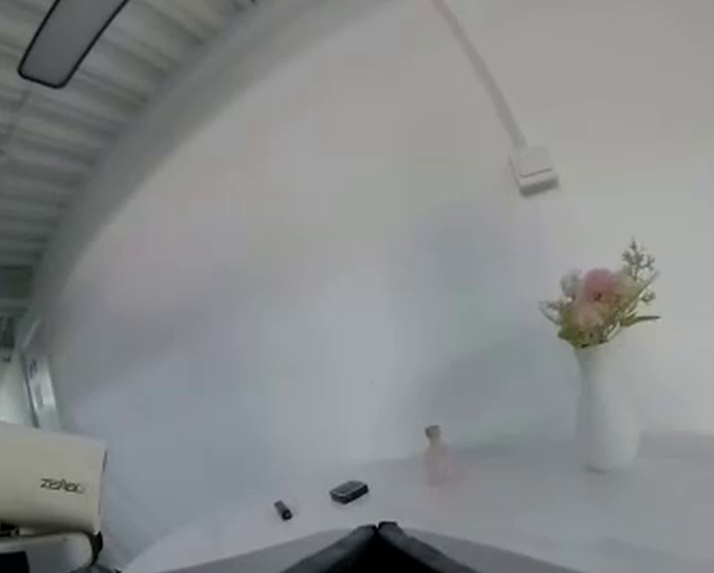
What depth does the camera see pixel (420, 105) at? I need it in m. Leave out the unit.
0.809

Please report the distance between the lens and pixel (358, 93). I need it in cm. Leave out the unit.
89.7

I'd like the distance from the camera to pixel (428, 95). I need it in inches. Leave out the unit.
31.6

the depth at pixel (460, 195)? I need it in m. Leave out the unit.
0.736

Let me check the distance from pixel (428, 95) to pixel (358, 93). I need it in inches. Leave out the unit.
8.2

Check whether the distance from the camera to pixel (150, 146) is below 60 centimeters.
no

